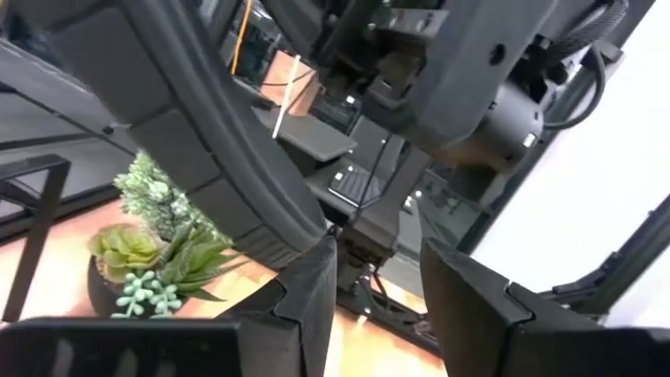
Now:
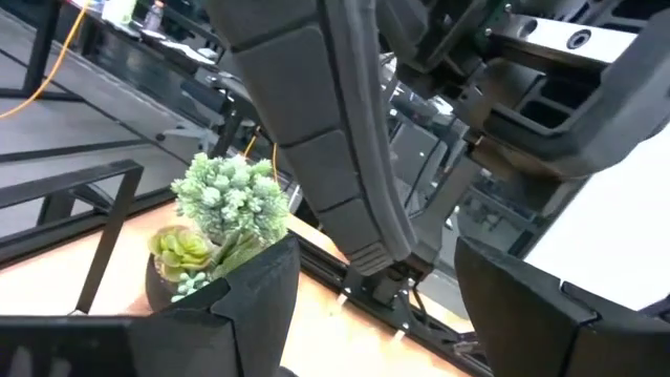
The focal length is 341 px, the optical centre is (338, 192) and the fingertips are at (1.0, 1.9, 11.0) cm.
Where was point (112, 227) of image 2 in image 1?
[40, 227]
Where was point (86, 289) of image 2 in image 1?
[13, 296]
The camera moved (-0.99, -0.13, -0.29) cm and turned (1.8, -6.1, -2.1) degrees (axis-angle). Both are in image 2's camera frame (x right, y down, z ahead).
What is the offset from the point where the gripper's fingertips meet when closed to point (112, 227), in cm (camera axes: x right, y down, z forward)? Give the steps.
In image 1: (40, 227)
Lens distortion: small, but the point shifts too little to triangulate reliably
Depth by eye ≈ 23.5 cm
Right of the camera ≈ -15.8 cm
Down from the camera ≈ 2.4 cm
From the fingertips = (right, down, depth) − fingertips = (-15.8, 2.4, 23.5) − (1.0, 1.9, 11.0) = (-16.8, 0.5, 12.5) cm
Would the fingertips close on that exact spot? no
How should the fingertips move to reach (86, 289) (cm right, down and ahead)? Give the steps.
In image 1: (13, 296)
Lens distortion: small
Without the rotation = (13, 296) rotated by (-1.8, 6.1, 2.1) degrees = (70, 288)
Shift in x = 70 − 86 = -16 px
Pixels from centre = 70 − 338 = -268 px
Depth = (focal length × move right − pixels from centre × move ahead) / shift = (341 × (-0.99) − (-268) × (-0.29)) / (-16) = (-337.59 − 77.72) / (-16) = -415.31 / (-16) = 26.0 cm
Right of the camera ≈ -19.5 cm
Down from the camera ≈ 7.5 cm
From the fingertips = (right, down, depth) − fingertips = (-19.5, 7.5, 26.0) − (1.0, 1.9, 11.0) = (-20.5, 5.6, 15.0) cm
Would the fingertips close on that exact spot? no
